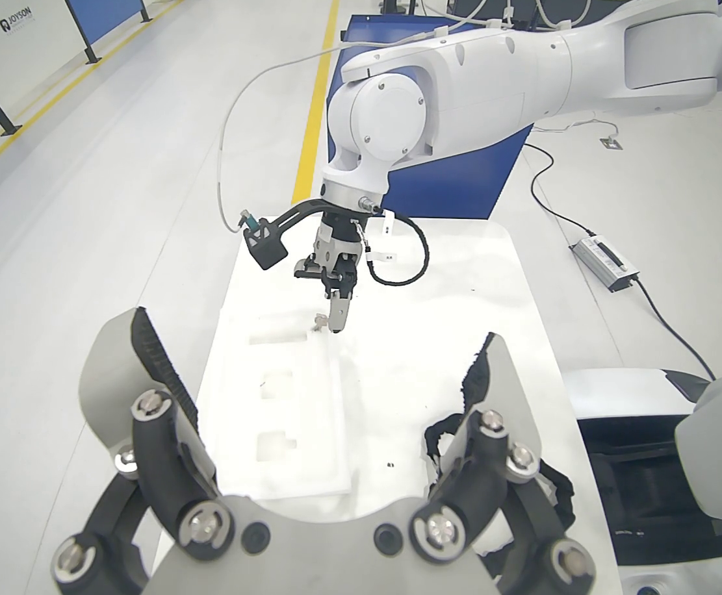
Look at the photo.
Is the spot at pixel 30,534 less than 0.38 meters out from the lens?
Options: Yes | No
No

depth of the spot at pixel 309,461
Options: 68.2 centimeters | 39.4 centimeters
39.4 centimeters

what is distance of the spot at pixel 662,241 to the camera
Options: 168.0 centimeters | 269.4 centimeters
168.0 centimeters

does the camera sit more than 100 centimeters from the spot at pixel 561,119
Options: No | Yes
Yes

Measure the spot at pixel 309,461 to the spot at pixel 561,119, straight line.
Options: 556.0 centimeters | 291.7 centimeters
291.7 centimeters

